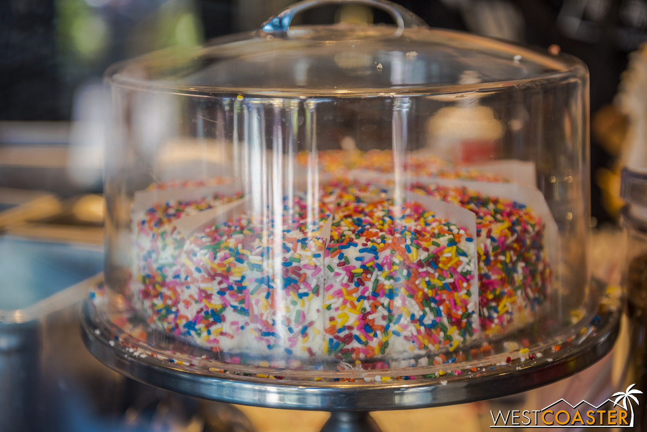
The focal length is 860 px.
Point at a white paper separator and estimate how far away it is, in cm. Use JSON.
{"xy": [179, 195], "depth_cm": 54.9}
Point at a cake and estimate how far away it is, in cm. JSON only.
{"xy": [341, 273], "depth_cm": 48.8}
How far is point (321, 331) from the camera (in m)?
0.489
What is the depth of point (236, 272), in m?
0.499
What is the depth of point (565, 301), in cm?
56.0
